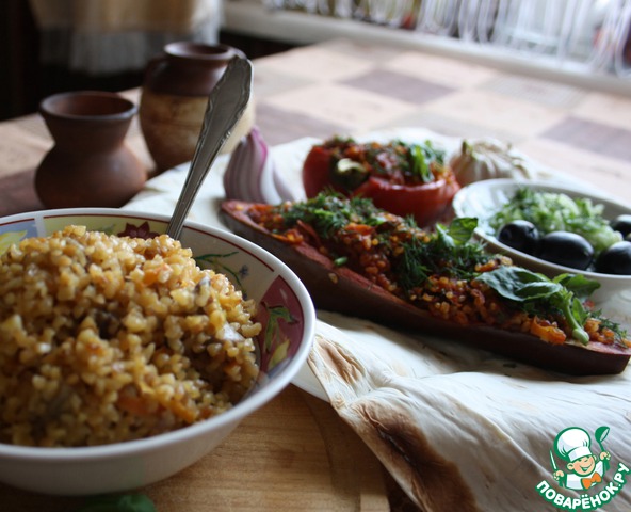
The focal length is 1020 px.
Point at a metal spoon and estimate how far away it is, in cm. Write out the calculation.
Position in the image: (213, 133)
Edges: (171, 236), (245, 59)
Apparent span = √((245 − 171)² + (236 − 59)²) = 192 px
True span ≈ 8.1 cm
Distance from the camera = focal length × true span / apparent span = 1020 × 8.1 / 192 = 43.0 cm
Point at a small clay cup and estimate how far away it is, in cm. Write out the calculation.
Position in the image: (89, 152)
Edges: (87, 206), (89, 91)
Apparent span = √((89 − 87)² + (206 − 91)²) = 115 px
True span ≈ 5.7 cm
Distance from the camera = focal length × true span / apparent span = 1020 × 5.7 / 115 = 50.6 cm
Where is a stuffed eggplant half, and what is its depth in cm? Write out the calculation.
Position in the image: (433, 283)
Edges: (222, 206), (628, 350)
Apparent span = √((628 − 222)² + (350 − 206)²) = 431 px
True span ≈ 19.4 cm
Distance from the camera = focal length × true span / apparent span = 1020 × 19.4 / 431 = 45.9 cm
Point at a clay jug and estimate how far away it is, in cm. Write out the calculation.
Position in the image: (183, 100)
Edges: (160, 172), (201, 44)
Apparent span = √((201 − 160)² + (172 − 44)²) = 134 px
True span ≈ 7.6 cm
Distance from the camera = focal length × true span / apparent span = 1020 × 7.6 / 134 = 57.9 cm
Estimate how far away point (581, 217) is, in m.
0.532
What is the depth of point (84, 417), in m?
0.326
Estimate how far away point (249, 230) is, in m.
0.496
